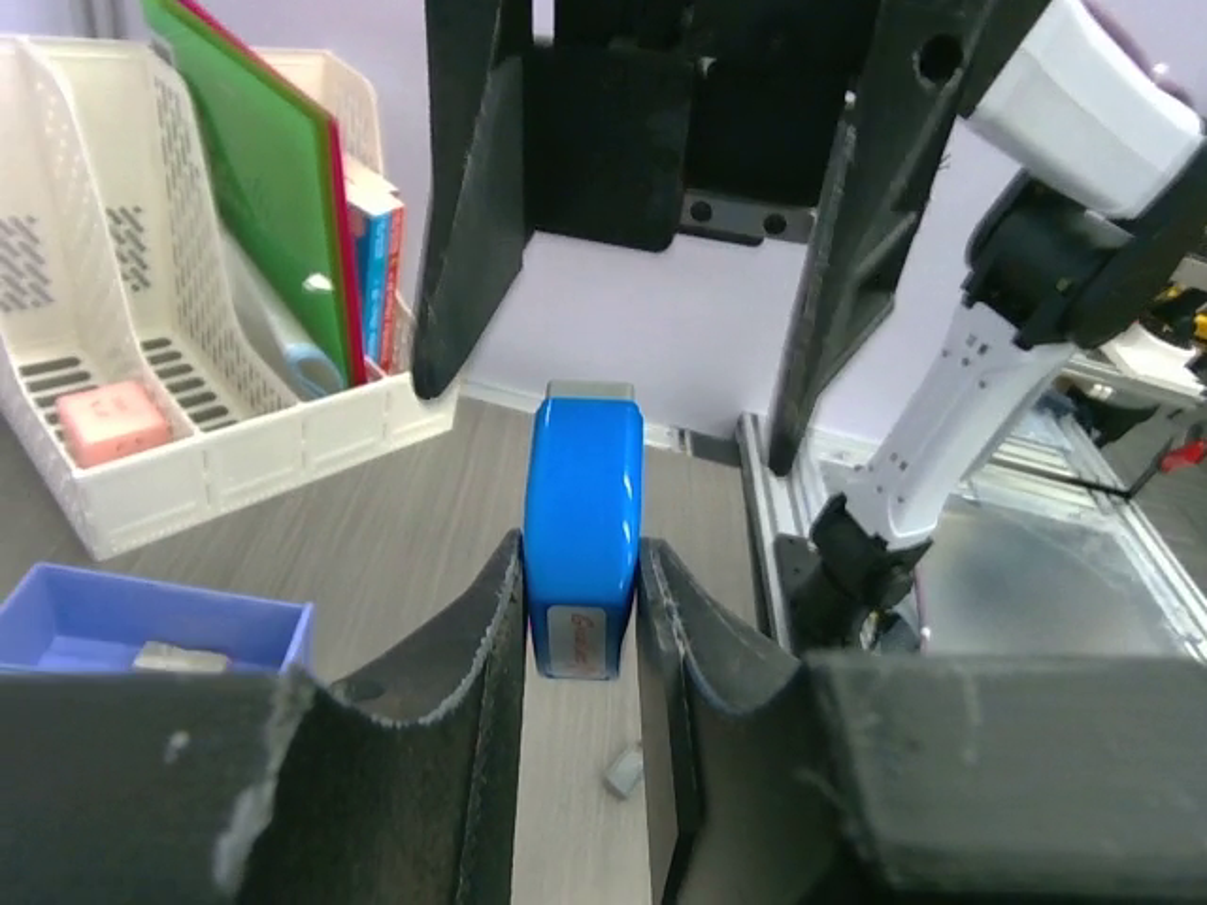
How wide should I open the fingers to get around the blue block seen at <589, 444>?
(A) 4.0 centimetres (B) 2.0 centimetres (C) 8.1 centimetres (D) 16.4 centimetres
(B) 2.0 centimetres
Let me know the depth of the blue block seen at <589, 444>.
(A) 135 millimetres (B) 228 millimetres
(A) 135 millimetres
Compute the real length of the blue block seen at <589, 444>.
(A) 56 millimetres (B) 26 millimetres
(A) 56 millimetres
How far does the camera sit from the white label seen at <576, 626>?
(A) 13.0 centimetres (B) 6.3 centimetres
(A) 13.0 centimetres
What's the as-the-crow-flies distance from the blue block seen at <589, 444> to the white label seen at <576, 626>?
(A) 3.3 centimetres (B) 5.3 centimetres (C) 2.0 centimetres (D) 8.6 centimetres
(A) 3.3 centimetres
